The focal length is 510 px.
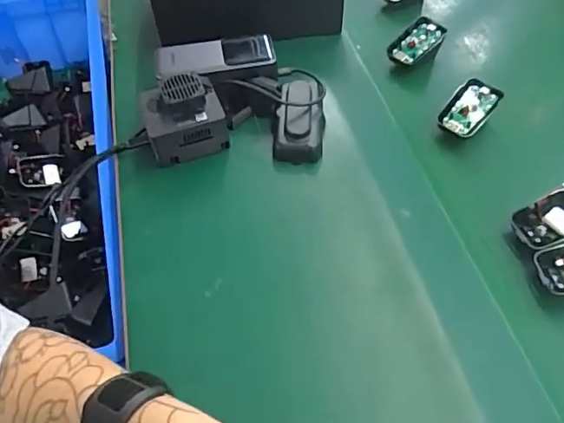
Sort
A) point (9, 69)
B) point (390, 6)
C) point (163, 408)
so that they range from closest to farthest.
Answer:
point (163, 408) → point (390, 6) → point (9, 69)

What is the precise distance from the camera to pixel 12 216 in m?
0.63

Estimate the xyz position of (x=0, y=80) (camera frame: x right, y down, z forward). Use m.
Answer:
(-0.465, -0.217, 0.837)

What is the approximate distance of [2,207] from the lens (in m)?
0.64

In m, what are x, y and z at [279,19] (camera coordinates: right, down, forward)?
(-0.003, -0.238, 0.628)

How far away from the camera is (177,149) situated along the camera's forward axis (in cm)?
50.6

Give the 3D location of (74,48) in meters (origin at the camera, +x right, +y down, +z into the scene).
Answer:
(-0.346, -0.271, 0.844)

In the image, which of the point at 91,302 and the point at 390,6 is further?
the point at 390,6

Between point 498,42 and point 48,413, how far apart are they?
1.24m

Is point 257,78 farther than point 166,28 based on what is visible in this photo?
No

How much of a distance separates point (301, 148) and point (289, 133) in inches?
0.75

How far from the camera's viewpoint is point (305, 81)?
1.846ft

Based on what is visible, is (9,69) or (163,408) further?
(9,69)

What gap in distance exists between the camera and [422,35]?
1.997 feet

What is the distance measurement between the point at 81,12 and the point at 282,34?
0.38 meters

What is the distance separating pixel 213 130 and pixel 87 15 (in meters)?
0.44

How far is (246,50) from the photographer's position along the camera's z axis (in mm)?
579

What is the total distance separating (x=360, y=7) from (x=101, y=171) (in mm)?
445

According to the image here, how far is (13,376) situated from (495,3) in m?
1.26

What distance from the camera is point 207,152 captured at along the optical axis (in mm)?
521

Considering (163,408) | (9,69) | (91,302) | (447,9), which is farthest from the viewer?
(447,9)

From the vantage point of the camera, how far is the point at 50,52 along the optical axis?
0.85m

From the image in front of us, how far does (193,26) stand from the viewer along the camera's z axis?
0.64 m
